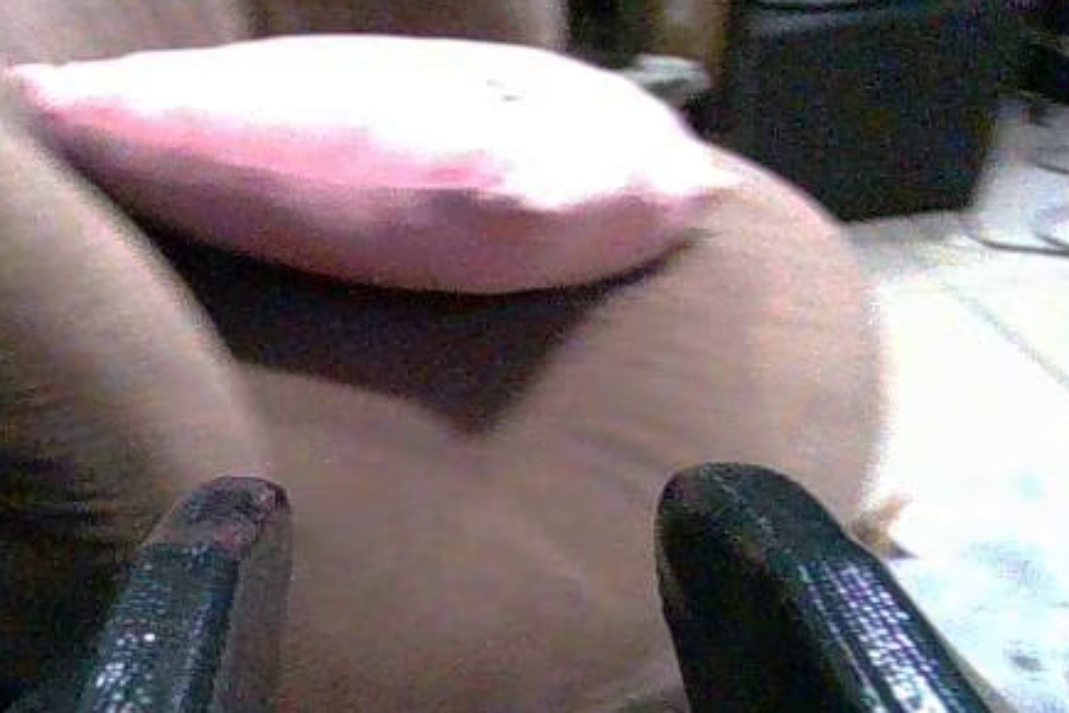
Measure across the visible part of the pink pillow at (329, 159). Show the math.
True size ~ 42.0 cm
Edges: (56, 145), (721, 179)
Apparent size = sqrt((721 - 56)**2 + (179 - 145)**2) = 666 px
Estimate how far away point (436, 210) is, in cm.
49.0
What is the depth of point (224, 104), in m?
0.576
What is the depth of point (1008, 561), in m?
0.498
